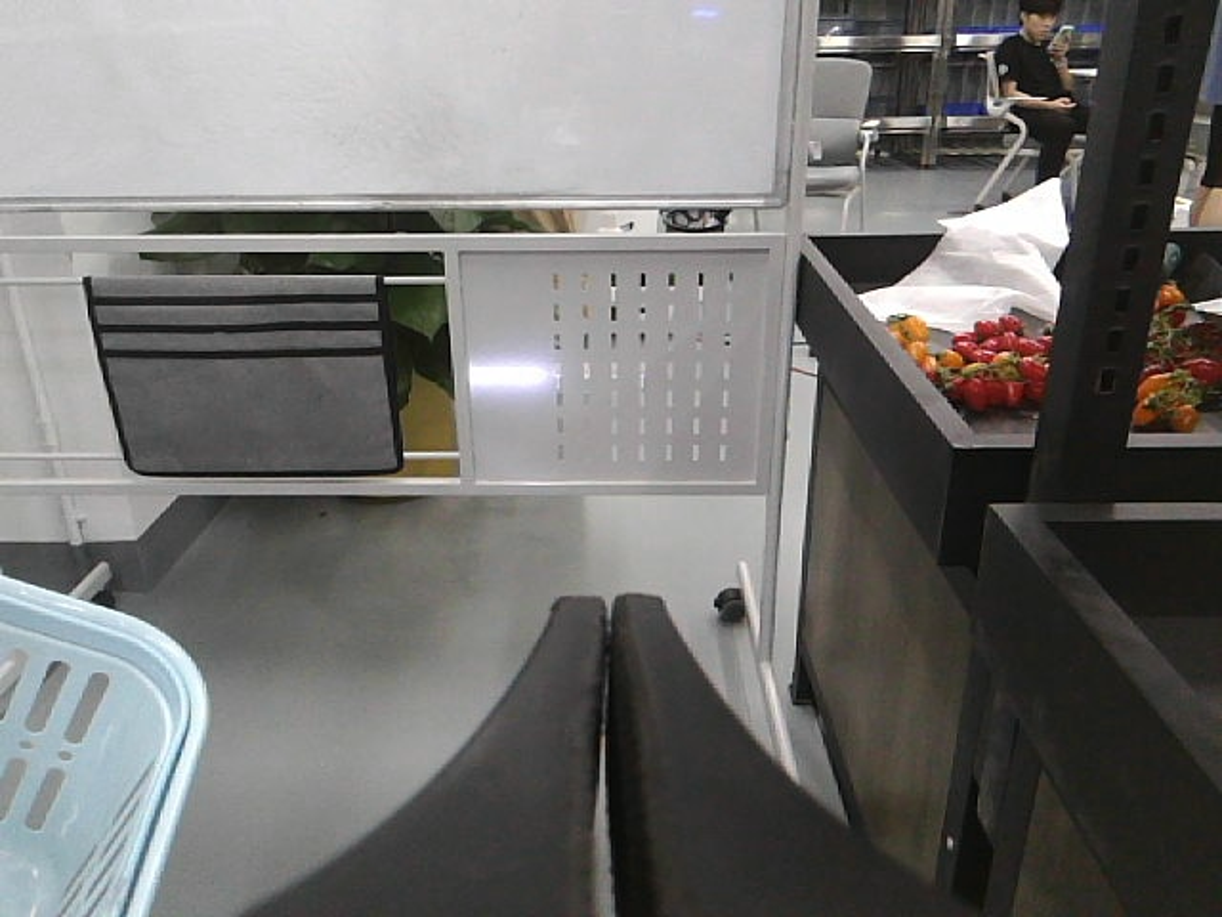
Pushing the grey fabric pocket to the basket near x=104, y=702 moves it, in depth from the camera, closer
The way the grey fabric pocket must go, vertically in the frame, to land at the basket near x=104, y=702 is down.
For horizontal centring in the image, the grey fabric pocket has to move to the right.
